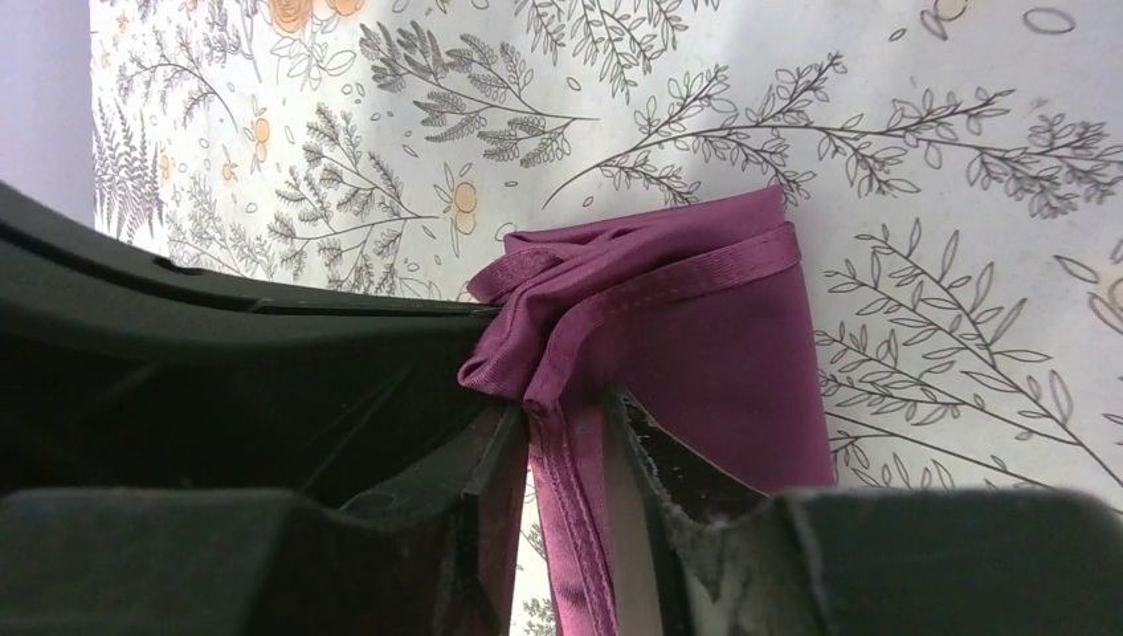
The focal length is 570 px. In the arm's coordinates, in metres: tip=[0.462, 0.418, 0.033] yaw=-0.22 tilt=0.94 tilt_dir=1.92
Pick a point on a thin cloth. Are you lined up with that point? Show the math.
Thin cloth: pixel (653, 298)
Spot straight below the gripper: (615, 377)
Offset right in the image ≈ 0.029 m
Offset up in the image ≈ 0.027 m
Image right, in the arm's axes = (cos(yaw), sin(yaw)) = (cos(-0.22), sin(-0.22)) = (0.976, -0.218)
Image up, in the arm's axes = (-sin(yaw), cos(yaw)) = (0.218, 0.976)
Move = offset right × image right + offset up × image up = 0.029 × (0.976, -0.218) + 0.027 × (0.218, 0.976) = (0.034, 0.020) m
Target = tip + move = (0.462, 0.418) + (0.034, 0.020) = (0.496, 0.438) m
Distance to move = √(0.034² + 0.020²) = 0.039 m
Lined up (within 0.02 m)? 0.039 ≥ 0.02, so no
